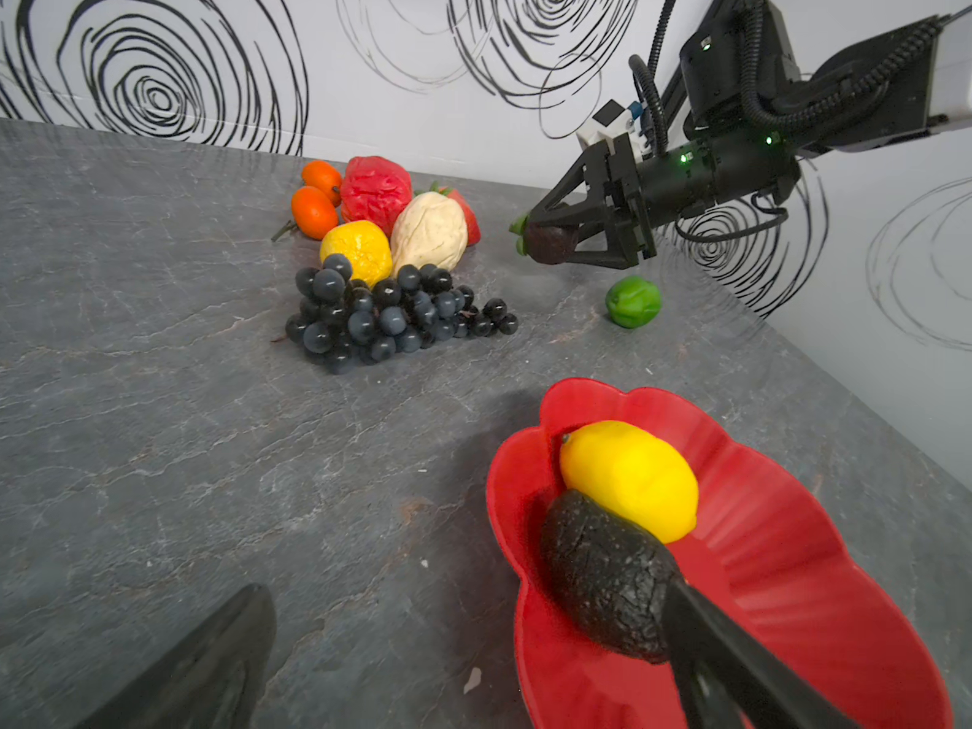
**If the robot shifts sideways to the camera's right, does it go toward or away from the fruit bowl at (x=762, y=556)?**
Toward

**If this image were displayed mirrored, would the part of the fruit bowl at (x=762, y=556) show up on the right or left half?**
Left

